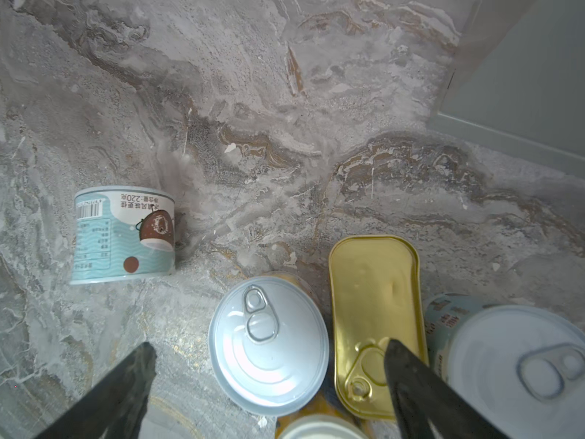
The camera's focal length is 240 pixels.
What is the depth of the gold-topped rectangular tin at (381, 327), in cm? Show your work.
Physical size: about 5.3 cm
Opposite edges: (334, 330), (423, 325)
Size in the image = sqrt((423 - 334)^2 + (330 - 325)^2) = 89 px
Distance = focal length * physical size / size in the image = 240 * 5.3 / 89 = 14.3 cm
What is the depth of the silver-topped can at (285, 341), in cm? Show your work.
Physical size: about 7.4 cm
Opposite edges: (212, 363), (325, 329)
Size in the image = sqrt((325 - 212)^2 + (363 - 329)^2) = 118 px
Distance = focal length * physical size / size in the image = 240 * 7.4 / 118 = 15.1 cm
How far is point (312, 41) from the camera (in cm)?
24.4
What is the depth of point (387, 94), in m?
0.221
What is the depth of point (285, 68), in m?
0.245
